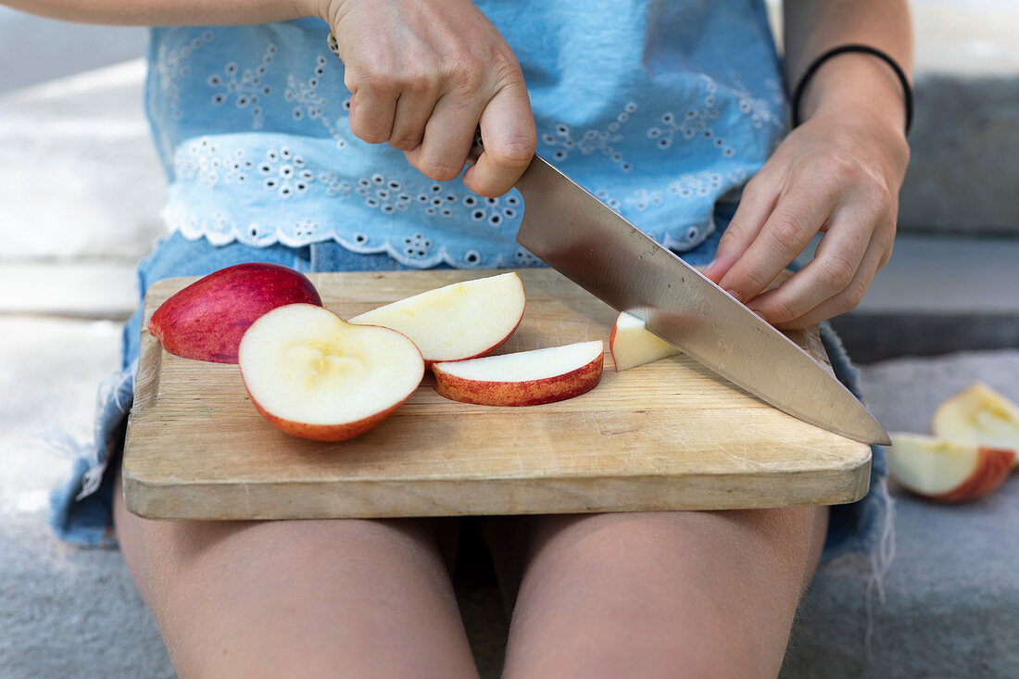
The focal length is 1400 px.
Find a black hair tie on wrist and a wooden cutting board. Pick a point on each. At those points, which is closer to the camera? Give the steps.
Black hair tie on wrist: pixel (843, 51), depth ≈ 71.9 cm
Wooden cutting board: pixel (480, 443), depth ≈ 53.4 cm
Compare the depths: 53.4 < 71.9
Answer: wooden cutting board
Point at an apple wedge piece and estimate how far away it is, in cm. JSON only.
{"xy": [325, 371], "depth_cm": 53.4}
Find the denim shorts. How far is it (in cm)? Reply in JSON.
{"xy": [197, 261], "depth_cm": 65.7}
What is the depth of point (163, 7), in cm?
61.8
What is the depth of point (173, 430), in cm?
53.4
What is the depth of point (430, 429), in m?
0.54
